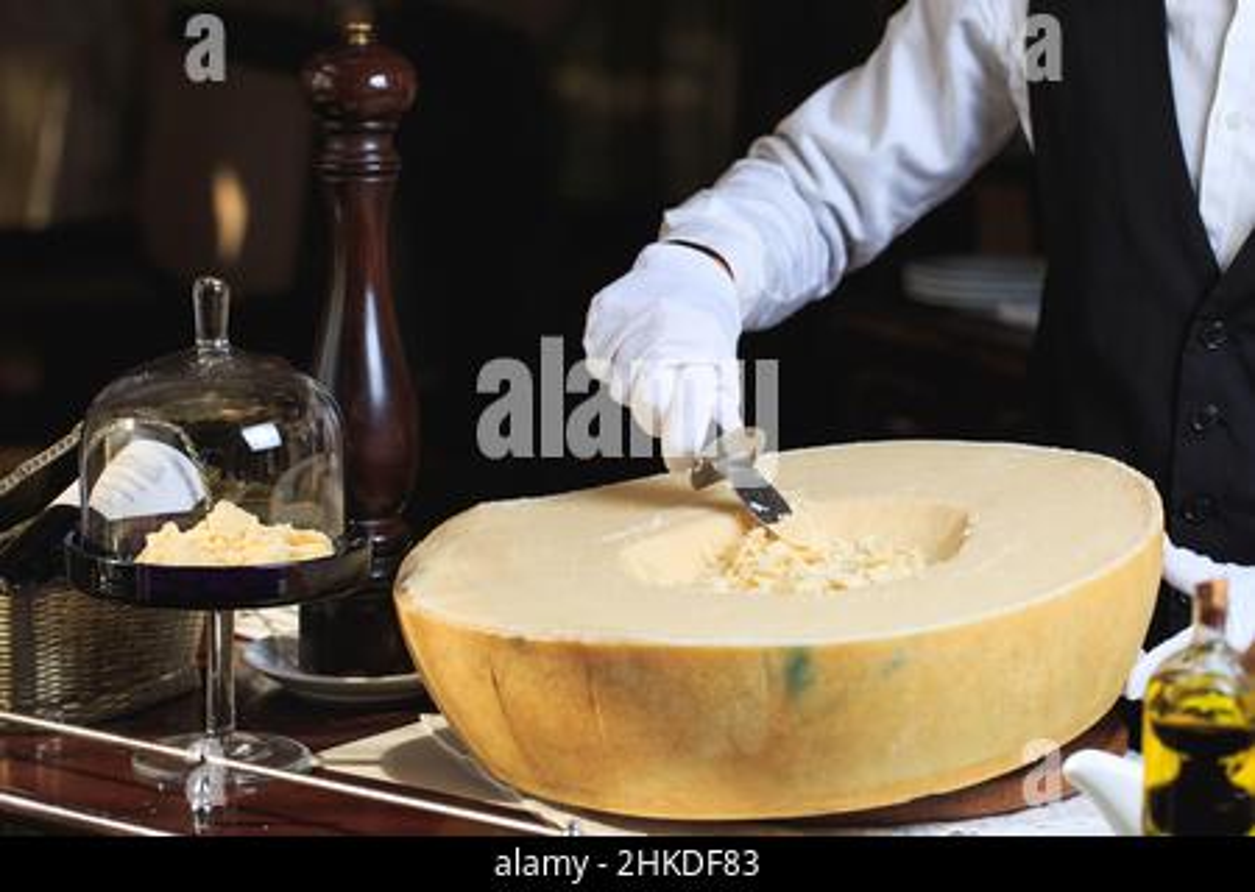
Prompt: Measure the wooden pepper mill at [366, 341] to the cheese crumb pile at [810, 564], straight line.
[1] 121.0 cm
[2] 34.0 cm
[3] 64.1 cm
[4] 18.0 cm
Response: [2]

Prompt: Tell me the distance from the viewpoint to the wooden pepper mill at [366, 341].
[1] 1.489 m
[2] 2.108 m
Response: [2]

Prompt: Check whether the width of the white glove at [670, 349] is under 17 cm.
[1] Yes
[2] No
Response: [1]

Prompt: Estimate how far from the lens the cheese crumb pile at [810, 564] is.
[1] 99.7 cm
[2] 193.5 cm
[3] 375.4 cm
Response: [2]

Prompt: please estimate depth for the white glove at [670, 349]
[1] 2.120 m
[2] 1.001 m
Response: [1]

